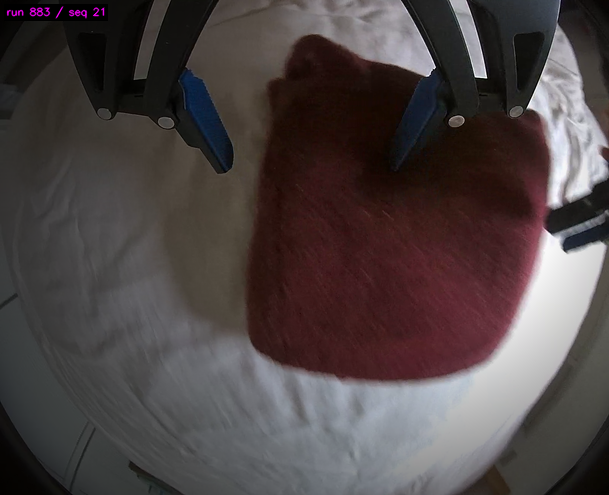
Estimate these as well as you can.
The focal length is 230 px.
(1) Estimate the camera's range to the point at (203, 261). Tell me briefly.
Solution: Somewhere near 18.1 cm.
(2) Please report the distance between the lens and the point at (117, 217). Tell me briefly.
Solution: Estimated at 16.0 cm.
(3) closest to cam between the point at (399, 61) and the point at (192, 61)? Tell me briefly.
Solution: Closer: the point at (192, 61)
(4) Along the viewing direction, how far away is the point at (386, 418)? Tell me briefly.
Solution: Close to 26.8 cm.
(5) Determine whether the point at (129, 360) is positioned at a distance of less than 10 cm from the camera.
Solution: No
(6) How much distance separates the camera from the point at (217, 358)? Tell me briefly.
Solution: 19.9 cm.
